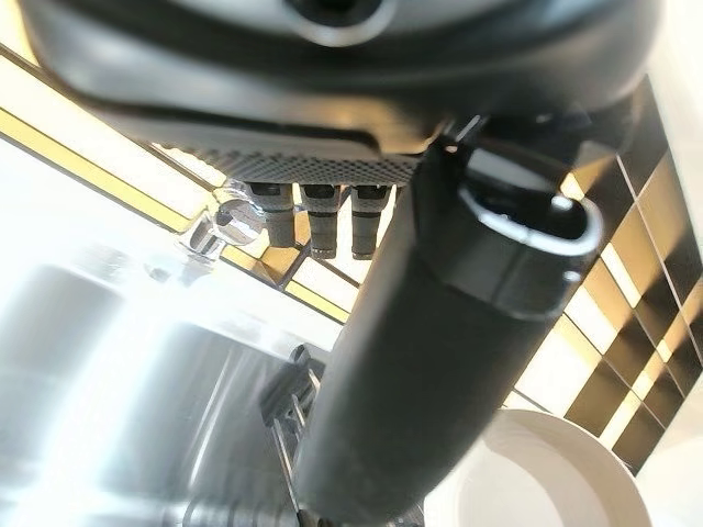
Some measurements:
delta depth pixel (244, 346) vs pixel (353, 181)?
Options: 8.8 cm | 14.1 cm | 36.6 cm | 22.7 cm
22.7 cm
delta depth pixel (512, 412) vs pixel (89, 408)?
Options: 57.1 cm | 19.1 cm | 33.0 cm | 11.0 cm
11.0 cm
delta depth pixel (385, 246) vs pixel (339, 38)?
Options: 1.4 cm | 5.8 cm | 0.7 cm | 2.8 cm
2.8 cm
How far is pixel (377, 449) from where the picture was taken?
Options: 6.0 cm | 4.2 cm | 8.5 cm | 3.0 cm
8.5 cm
